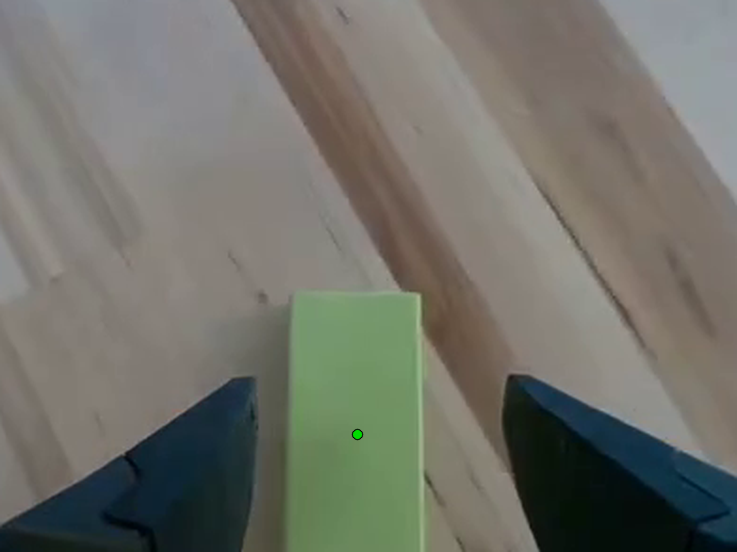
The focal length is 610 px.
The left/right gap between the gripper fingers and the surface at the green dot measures 0.5 cm left.
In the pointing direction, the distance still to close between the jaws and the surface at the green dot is 1.8 cm.
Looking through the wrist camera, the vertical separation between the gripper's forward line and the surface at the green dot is 1.8 cm down.
